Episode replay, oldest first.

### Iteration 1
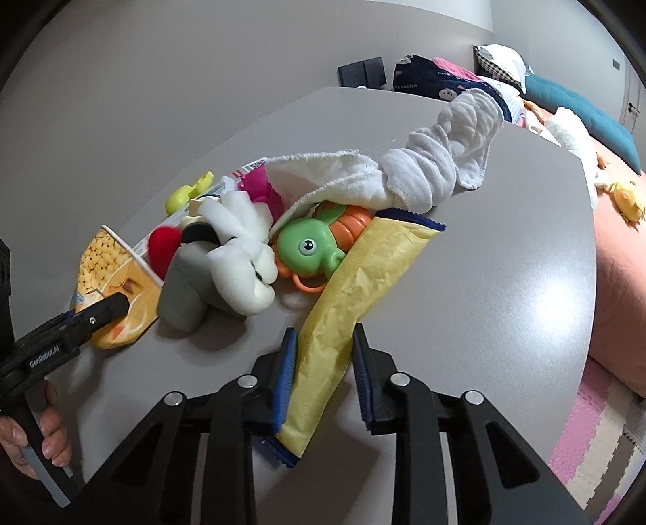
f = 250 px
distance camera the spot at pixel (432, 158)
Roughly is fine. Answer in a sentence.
The spot at pixel (432, 158) is at a depth of 14 centimeters.
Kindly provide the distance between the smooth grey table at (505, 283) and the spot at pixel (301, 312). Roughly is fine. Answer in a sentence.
The 3D distance between the smooth grey table at (505, 283) and the spot at pixel (301, 312) comes to 13 centimeters.
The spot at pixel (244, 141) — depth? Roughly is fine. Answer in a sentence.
The spot at pixel (244, 141) sits 32 centimeters from the camera.

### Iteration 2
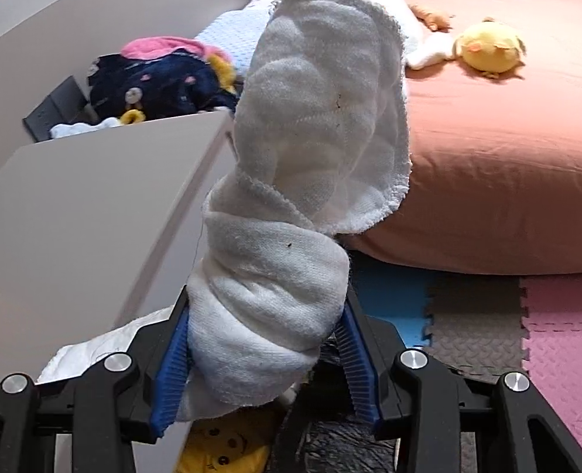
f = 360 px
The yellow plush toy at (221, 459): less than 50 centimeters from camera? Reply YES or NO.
NO
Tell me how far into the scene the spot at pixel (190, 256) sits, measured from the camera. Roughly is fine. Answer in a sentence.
The distance from the camera to the spot at pixel (190, 256) is 35 centimeters.
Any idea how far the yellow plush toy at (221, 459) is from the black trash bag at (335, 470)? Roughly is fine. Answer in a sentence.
The straight-line distance between the yellow plush toy at (221, 459) and the black trash bag at (335, 470) is 27 centimeters.

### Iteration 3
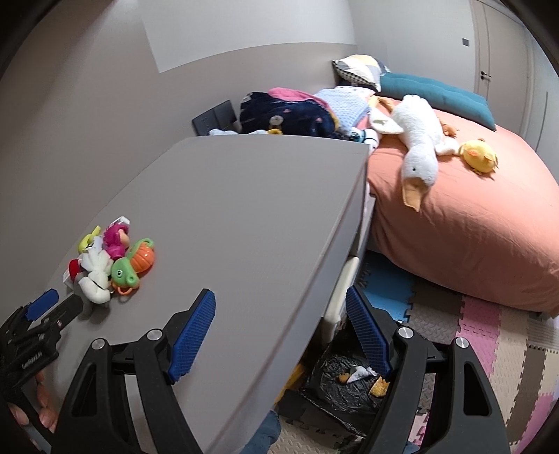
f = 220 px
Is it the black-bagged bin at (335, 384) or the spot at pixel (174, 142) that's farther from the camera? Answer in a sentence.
Of the black-bagged bin at (335, 384) and the spot at pixel (174, 142), the more remote from the camera is the black-bagged bin at (335, 384).
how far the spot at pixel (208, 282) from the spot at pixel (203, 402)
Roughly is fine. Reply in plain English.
Straight-line distance, the spot at pixel (208, 282) to the spot at pixel (203, 402): 12 centimeters.

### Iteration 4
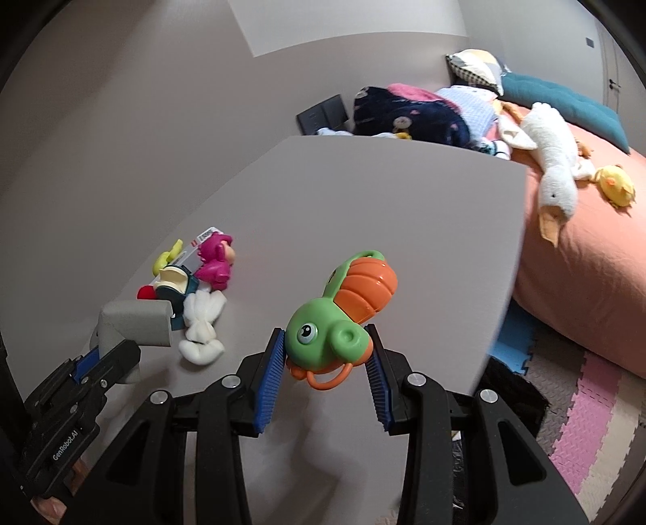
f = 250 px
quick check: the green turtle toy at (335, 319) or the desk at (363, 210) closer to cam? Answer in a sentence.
In the depth comparison of the green turtle toy at (335, 319) and the desk at (363, 210), the closer one is the green turtle toy.
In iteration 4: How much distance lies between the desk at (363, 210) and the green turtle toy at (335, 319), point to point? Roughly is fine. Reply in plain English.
Straight-line distance, the desk at (363, 210) to the green turtle toy at (335, 319): 19 centimeters.
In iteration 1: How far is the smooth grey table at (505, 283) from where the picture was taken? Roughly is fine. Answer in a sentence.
The estimated depth of the smooth grey table at (505, 283) from the camera is 13 centimeters.
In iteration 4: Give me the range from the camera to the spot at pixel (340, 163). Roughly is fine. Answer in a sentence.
In camera coordinates, the spot at pixel (340, 163) has a depth of 36 centimeters.
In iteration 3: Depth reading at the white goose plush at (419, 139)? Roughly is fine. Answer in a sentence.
The distance from the camera to the white goose plush at (419, 139) comes out to 67 centimeters.
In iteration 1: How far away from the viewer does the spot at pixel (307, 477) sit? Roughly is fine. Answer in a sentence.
Looking through the camera, the spot at pixel (307, 477) is about 9 centimeters away.
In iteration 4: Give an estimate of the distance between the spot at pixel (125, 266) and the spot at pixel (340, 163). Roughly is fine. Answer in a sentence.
The spot at pixel (340, 163) lies at a distance from the spot at pixel (125, 266) of about 43 centimeters.
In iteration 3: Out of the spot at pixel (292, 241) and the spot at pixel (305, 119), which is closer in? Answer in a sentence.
Of the spot at pixel (292, 241) and the spot at pixel (305, 119), the lower depth value goes to the spot at pixel (292, 241).
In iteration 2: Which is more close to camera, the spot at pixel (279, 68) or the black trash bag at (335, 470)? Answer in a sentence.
Of the spot at pixel (279, 68) and the black trash bag at (335, 470), the shallower in depth is the spot at pixel (279, 68).
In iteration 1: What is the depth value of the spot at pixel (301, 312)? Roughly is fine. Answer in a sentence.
Measured from the camera, the spot at pixel (301, 312) is 15 centimeters away.
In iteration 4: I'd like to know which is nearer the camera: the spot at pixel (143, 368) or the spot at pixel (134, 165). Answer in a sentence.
Between the spot at pixel (143, 368) and the spot at pixel (134, 165), the one more in the foreground is the spot at pixel (143, 368).
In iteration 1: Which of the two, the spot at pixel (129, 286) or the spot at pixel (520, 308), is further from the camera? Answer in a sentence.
Comparing the spot at pixel (520, 308) and the spot at pixel (129, 286), the more distant object is the spot at pixel (129, 286).
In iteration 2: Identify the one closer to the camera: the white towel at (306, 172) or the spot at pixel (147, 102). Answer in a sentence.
Of the white towel at (306, 172) and the spot at pixel (147, 102), nearest the camera position is the white towel at (306, 172).
